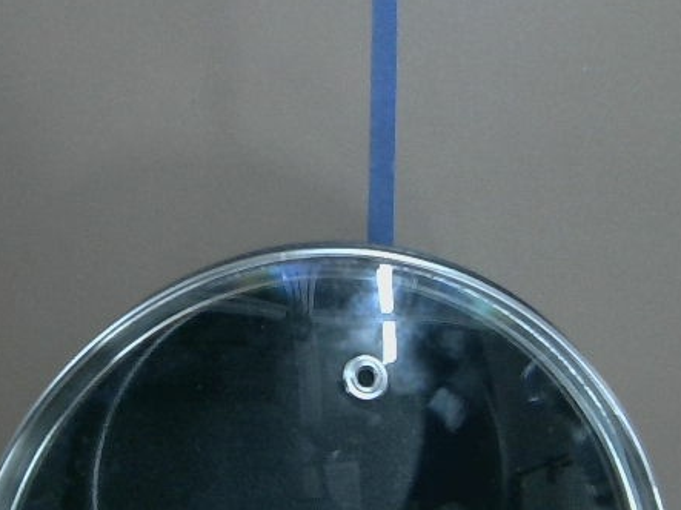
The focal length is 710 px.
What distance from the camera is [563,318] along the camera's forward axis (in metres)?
0.281

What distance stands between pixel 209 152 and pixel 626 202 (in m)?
0.164

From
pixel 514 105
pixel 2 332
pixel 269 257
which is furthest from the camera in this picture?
pixel 514 105

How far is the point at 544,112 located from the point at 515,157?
0.070 ft

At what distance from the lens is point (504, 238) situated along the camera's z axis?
27.8 cm

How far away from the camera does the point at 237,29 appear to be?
261 millimetres

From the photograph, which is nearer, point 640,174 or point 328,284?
point 328,284

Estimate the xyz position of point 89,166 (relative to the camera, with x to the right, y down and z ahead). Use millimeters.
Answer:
(-90, -32, 253)

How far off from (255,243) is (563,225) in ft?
0.392

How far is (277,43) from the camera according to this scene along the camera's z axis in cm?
26.3

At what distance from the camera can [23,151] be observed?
9.82 inches

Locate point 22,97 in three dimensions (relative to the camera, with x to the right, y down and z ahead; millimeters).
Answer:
(-114, -56, 249)

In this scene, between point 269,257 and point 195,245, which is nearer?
point 269,257

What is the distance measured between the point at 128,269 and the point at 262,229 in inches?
1.98

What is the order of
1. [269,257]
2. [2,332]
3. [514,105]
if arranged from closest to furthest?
[269,257] → [2,332] → [514,105]

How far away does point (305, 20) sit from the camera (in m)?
0.265

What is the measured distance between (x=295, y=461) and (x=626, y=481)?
0.325ft

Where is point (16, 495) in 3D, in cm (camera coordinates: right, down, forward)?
(-9.1, 6.8, 20.0)

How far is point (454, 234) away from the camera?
274 millimetres

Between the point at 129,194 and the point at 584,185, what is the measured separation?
0.571ft

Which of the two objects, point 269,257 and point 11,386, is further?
point 11,386

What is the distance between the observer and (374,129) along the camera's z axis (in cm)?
26.9

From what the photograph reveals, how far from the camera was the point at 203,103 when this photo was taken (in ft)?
0.850
